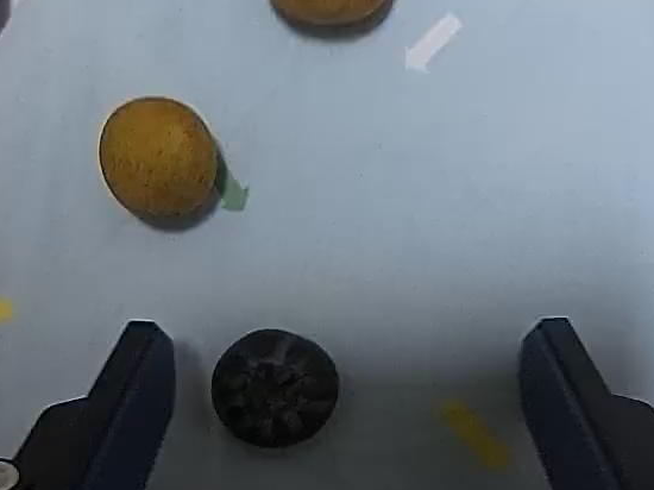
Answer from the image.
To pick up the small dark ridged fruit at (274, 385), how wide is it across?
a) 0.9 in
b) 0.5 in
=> a
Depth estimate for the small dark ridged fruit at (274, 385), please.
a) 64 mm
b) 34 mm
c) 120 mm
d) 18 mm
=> c
